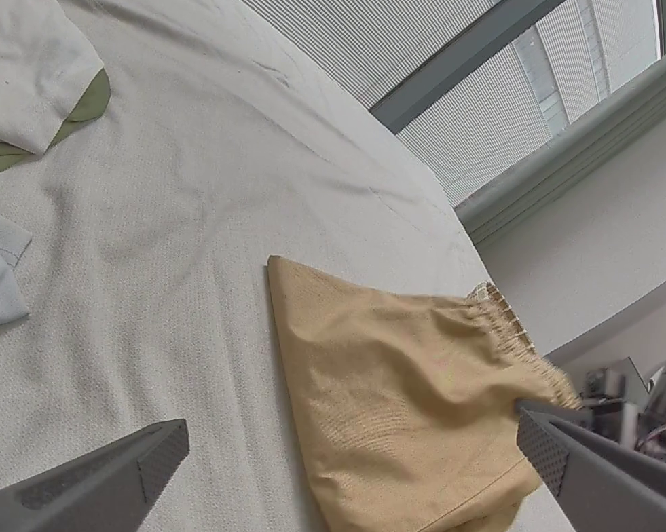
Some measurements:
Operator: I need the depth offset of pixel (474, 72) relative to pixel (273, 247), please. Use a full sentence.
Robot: Subtracting the depth of pixel (273, 247) from that of pixel (474, 72) gives 0.907 metres.
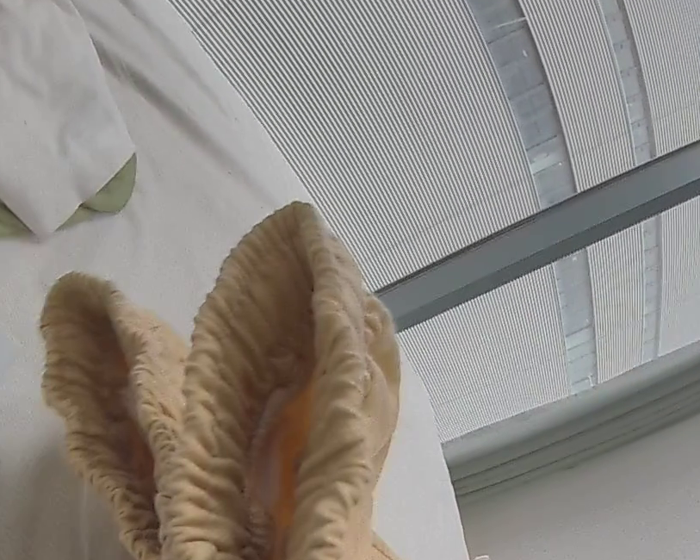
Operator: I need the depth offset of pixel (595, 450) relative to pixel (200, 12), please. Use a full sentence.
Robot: Subtracting the depth of pixel (200, 12) from that of pixel (595, 450) gives 0.880 metres.
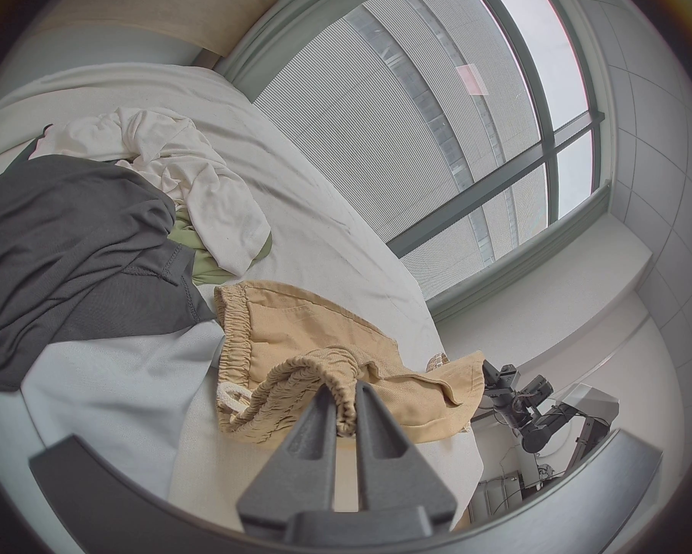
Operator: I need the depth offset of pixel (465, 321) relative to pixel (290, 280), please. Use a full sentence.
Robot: Subtracting the depth of pixel (290, 280) from that of pixel (465, 321) gives 1.516 metres.
